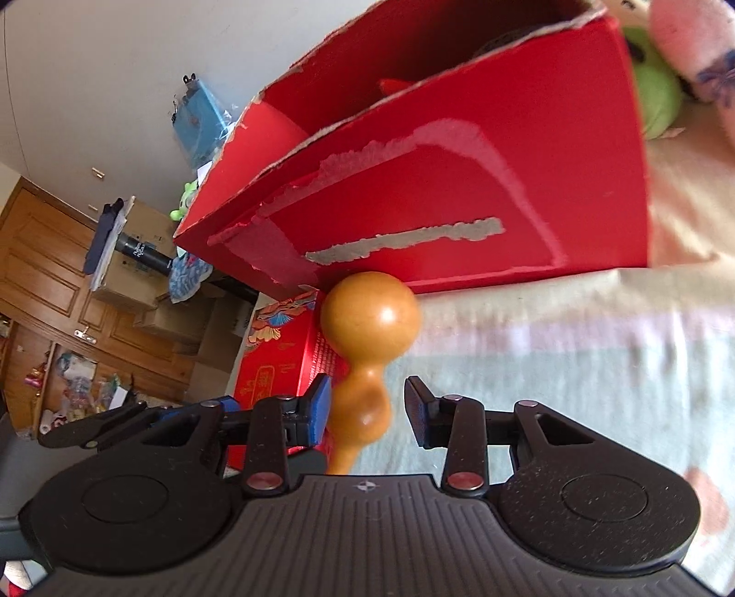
the surface at column 369, row 225 distance to camera - 6 inches.
the surface at column 516, row 128 distance from lens - 4 inches.
the surface at column 226, row 42 / the surface at column 601, row 341 distance - 35 inches.
the surface at column 226, row 42 depth (from camera) - 23 inches.
lens-to-surface at column 338, row 438 distance - 7 inches.
